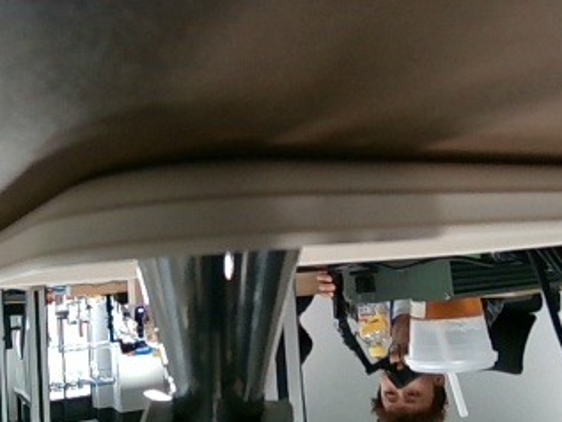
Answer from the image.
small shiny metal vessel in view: true
